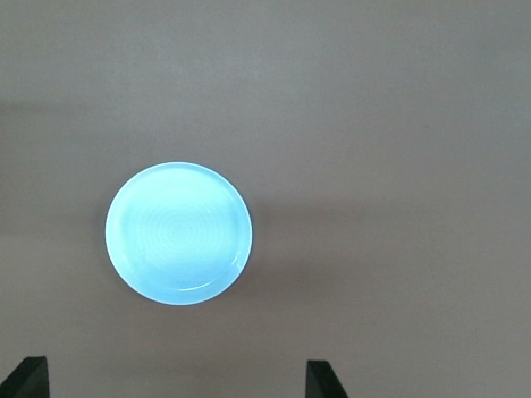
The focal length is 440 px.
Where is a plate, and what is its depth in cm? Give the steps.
Pixel: (178, 231)
Opposite edges: (106, 233), (251, 233)
Span in pixels = 251 - 106 = 145 px
True span ≈ 18.5 cm
Depth = focal length × true span / span in pixels = 440 × 18.5 / 145 = 56.1 cm
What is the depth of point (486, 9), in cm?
51.5
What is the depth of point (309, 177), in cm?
55.6
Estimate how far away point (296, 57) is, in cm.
53.0
